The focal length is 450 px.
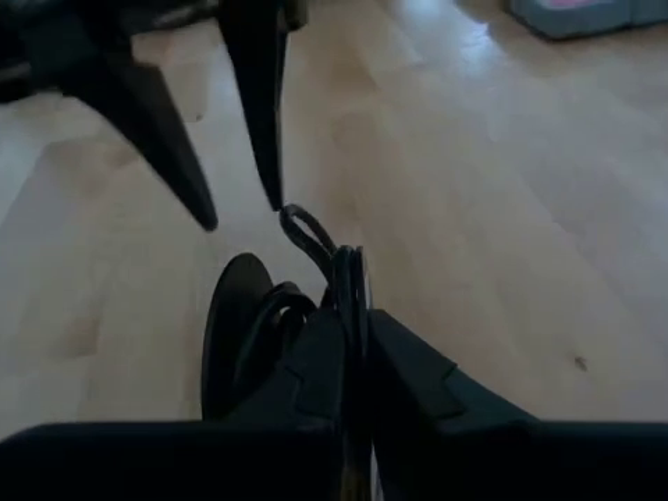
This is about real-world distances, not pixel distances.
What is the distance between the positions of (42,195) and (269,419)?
0.299 metres

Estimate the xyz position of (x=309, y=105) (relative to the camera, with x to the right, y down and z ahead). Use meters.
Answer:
(-0.018, -0.104, 0.326)

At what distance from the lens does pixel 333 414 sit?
0.200ft

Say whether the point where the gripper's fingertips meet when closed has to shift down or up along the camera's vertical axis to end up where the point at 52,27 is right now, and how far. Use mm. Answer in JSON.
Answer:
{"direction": "up", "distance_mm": 90}

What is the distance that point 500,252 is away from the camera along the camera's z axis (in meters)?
0.203

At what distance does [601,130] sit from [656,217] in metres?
0.074

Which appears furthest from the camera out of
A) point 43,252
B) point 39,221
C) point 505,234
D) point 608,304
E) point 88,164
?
point 88,164

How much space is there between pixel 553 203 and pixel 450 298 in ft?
0.253

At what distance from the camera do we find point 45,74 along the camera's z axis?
139 mm

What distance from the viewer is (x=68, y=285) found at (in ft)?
0.730

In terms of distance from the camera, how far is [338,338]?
8.7 cm

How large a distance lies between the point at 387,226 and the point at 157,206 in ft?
0.445

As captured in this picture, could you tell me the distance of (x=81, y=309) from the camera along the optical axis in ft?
0.690

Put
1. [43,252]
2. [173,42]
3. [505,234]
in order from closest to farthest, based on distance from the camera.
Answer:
[505,234] → [43,252] → [173,42]

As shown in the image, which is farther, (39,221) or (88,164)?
(88,164)

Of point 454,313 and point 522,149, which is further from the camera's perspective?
point 522,149

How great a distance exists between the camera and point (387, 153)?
0.268 meters

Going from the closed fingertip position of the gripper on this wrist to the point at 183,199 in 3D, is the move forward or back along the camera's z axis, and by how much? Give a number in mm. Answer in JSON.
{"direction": "forward", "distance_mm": 63}

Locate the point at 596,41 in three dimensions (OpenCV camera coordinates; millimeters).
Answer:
(189, -151, 336)

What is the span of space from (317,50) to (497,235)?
26.4cm

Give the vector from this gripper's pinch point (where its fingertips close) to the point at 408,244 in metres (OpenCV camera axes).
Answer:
(0.029, -0.022, 0.105)

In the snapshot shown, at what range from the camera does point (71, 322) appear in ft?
0.674

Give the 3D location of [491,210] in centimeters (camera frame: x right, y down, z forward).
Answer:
(7.6, -1.9, 22.3)

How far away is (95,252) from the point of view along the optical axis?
239 mm

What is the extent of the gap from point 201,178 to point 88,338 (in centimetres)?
9.2

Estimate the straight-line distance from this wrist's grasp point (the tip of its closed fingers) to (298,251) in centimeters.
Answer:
11.5

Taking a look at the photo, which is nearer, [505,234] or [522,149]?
[505,234]
